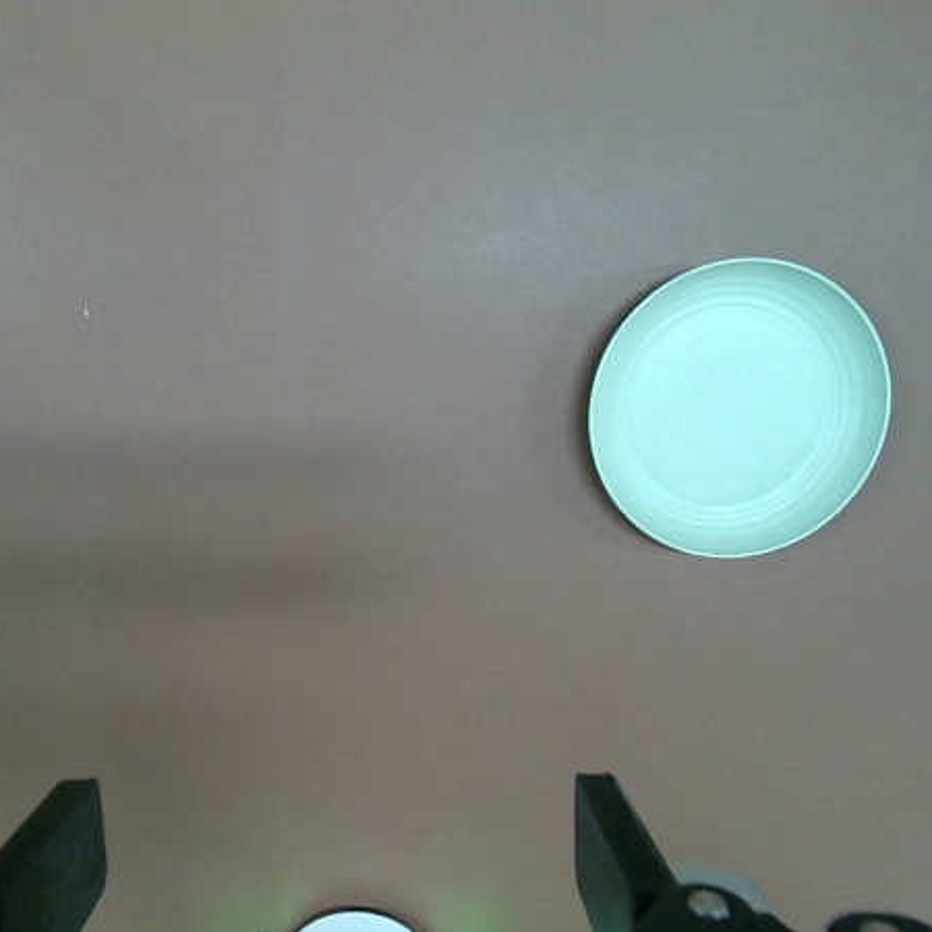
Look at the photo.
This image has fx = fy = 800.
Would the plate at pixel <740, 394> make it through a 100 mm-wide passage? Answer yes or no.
No
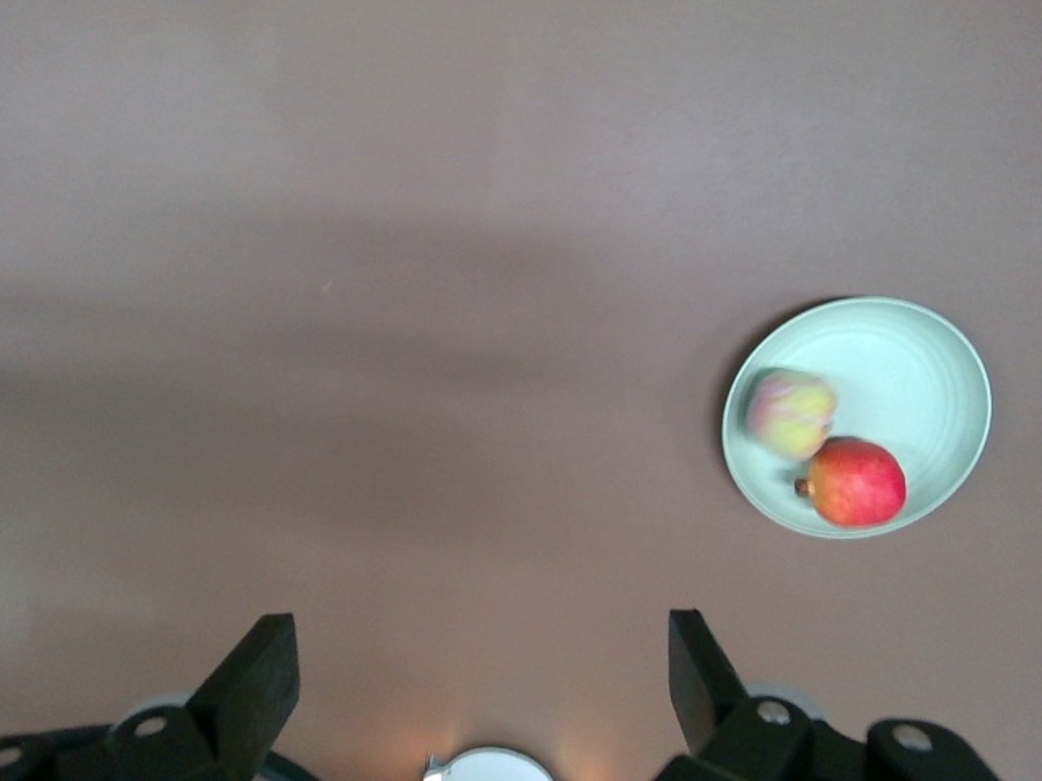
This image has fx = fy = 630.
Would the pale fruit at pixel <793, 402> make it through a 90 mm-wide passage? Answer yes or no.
Yes
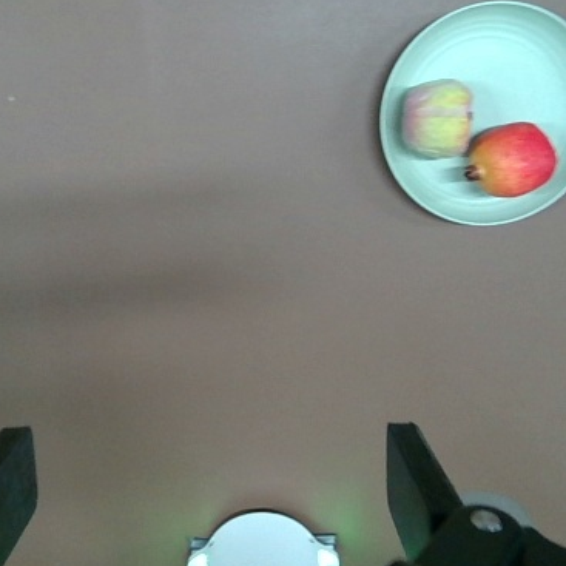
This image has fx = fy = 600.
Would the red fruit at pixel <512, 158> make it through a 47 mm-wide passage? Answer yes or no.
No
